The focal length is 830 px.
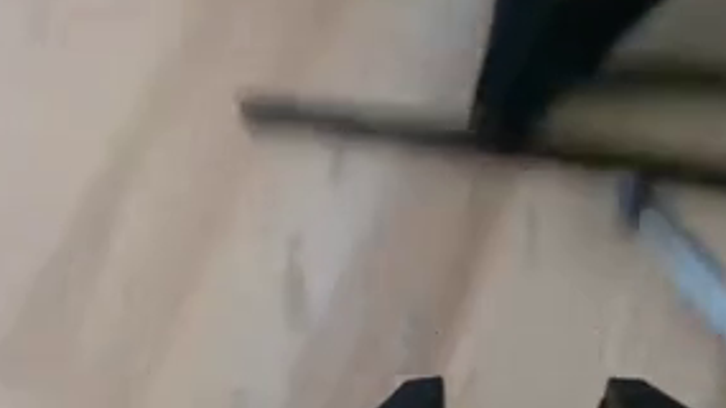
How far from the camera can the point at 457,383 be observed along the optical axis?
0.391ft

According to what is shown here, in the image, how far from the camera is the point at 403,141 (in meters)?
0.144

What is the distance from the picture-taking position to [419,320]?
0.414 feet

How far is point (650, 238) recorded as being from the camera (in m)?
0.123

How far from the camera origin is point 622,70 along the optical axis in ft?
0.459

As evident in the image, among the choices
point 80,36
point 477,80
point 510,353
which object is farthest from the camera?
point 80,36

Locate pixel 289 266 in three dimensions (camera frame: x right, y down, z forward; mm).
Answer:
(-12, 10, 137)

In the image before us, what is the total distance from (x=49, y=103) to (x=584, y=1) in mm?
107

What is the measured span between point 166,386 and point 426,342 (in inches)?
1.64

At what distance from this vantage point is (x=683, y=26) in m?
0.141

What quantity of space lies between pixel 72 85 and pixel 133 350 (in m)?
0.063

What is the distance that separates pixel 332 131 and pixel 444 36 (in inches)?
1.08

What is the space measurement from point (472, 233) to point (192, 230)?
49mm

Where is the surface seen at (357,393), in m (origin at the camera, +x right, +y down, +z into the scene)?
(-0.001, 0.028, 0.122)

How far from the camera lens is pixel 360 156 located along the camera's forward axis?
5.70 inches

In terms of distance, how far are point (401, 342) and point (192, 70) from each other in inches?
2.88

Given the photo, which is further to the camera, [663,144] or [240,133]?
[240,133]

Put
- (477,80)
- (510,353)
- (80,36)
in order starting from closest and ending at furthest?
(510,353), (477,80), (80,36)

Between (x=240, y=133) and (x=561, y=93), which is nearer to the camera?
(x=561, y=93)

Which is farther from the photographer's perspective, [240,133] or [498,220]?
[240,133]

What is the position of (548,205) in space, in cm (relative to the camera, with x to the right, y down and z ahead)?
(3.0, 0.0, 13.0)

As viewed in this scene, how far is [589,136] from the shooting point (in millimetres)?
135

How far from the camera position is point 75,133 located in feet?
0.542
